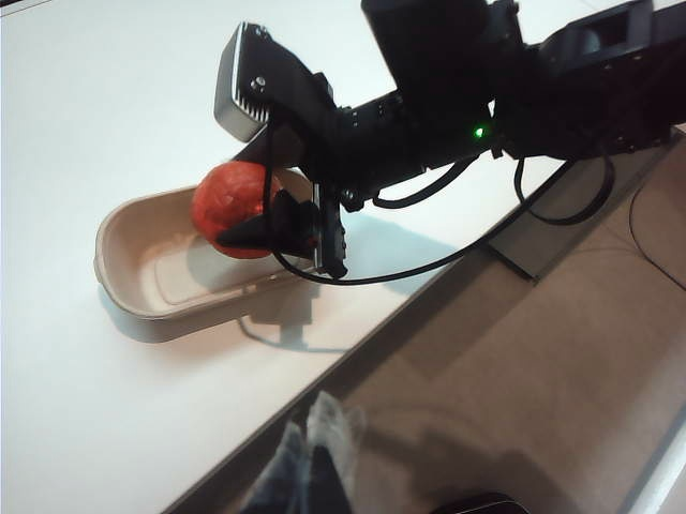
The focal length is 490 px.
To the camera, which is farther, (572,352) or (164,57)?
(572,352)

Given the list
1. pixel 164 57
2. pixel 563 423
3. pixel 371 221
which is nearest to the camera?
pixel 371 221

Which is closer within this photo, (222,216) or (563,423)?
(222,216)

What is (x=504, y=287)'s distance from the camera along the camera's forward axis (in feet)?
4.372

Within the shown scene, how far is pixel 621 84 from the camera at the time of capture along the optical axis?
0.236 meters

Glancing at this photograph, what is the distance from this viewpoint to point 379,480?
3.497 feet

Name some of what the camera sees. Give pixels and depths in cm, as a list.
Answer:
- orange [230, 205]: 34.3 cm
- lunchbox [117, 274]: 39.1 cm

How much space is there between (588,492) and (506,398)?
262 millimetres

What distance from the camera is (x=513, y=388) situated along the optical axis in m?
1.203

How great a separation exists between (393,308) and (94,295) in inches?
10.12

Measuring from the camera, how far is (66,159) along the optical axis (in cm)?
47.6

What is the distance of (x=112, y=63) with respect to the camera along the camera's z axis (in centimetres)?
54.3

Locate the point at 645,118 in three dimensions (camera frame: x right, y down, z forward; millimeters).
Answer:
(146, -70, 244)

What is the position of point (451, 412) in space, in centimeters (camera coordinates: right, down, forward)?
(23.6, 36.6, 115.4)

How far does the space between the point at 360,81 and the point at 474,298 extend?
0.853m

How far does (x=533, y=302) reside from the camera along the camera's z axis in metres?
1.323

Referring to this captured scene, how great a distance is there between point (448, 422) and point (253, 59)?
3.427ft

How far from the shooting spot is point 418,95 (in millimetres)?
277
